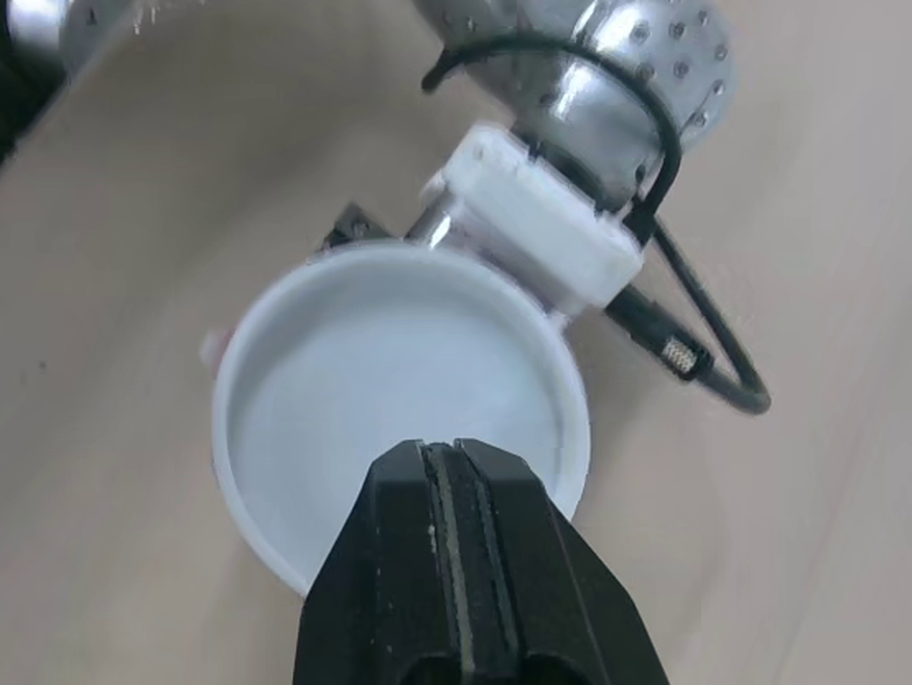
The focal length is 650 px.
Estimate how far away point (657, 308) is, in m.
0.164
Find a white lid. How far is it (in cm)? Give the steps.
Location: (382, 344)
Edge pixels: (214, 452), (568, 349)
Span in the image = sqrt((568 - 214)**2 + (452 - 349)**2) = 369 px
Real span ~ 6.9 cm
Distance from the camera = focal length * real span / span in the image = 650 * 6.9 / 369 = 12.2 cm
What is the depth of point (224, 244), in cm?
26.5
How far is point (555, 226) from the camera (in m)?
0.141
